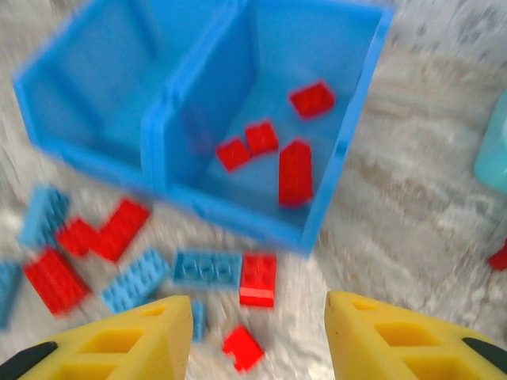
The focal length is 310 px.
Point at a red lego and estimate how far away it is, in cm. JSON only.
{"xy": [240, 343], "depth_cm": 25.0}
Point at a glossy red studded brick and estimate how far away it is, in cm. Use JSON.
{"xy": [259, 267], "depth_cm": 28.6}
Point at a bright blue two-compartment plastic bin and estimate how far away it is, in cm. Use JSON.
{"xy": [132, 96], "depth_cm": 40.9}
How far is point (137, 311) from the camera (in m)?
0.078
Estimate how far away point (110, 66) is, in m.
0.369
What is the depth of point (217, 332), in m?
0.283
